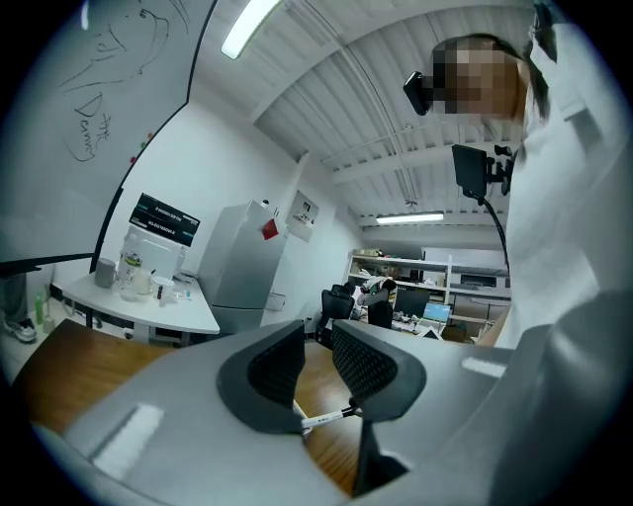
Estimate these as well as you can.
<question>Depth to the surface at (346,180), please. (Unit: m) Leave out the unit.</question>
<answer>2.33</answer>
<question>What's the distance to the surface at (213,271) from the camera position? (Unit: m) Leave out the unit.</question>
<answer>1.04</answer>
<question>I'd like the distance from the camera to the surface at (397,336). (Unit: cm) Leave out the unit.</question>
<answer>7</answer>
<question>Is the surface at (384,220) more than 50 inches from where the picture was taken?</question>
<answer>Yes.</answer>
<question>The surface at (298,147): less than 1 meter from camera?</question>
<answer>No.</answer>
